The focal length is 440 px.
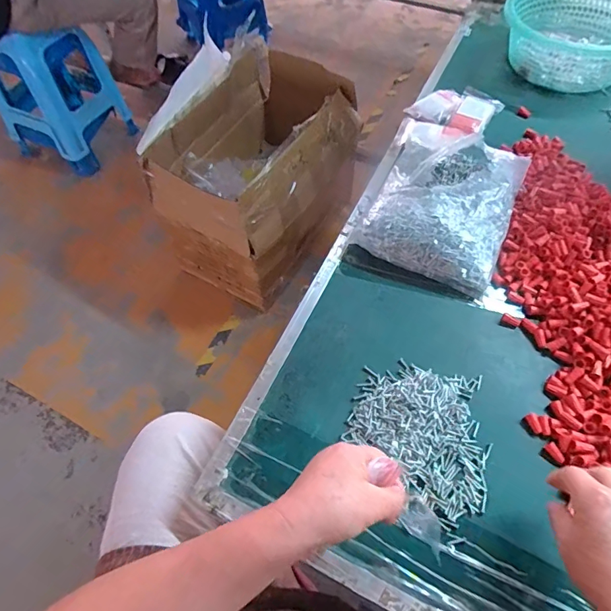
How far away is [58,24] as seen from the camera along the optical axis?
1.510 m

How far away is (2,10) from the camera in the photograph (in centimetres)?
139.6

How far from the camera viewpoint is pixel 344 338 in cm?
57.3

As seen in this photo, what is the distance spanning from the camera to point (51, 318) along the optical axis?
1545mm

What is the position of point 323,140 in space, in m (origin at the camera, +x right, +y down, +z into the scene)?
(0.054, -0.492, 1.304)

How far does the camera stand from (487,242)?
598 mm

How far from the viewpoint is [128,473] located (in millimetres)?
551

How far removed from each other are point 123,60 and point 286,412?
1.847m

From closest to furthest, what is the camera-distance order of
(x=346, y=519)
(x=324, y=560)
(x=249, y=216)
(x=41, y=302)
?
(x=346, y=519), (x=324, y=560), (x=249, y=216), (x=41, y=302)

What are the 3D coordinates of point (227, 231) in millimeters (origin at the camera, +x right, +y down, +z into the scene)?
(-211, -201, 1193)

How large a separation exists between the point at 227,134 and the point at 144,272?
1.897 ft

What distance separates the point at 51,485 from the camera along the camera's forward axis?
47.82 inches

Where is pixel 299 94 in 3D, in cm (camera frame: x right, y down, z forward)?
(-2.2, -75.4, 156.1)

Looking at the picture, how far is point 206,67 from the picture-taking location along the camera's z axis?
1.333 m

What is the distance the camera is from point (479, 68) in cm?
88.5

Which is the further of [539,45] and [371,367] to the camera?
[539,45]

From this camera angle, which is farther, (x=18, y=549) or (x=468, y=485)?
(x=18, y=549)

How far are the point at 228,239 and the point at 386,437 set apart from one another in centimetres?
85.7

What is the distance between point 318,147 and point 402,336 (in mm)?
892

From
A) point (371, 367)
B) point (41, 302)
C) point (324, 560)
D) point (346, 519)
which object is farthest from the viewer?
point (41, 302)

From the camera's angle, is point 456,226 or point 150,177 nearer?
point 456,226

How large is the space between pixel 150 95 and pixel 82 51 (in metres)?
0.402

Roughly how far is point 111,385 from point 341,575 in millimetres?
1206
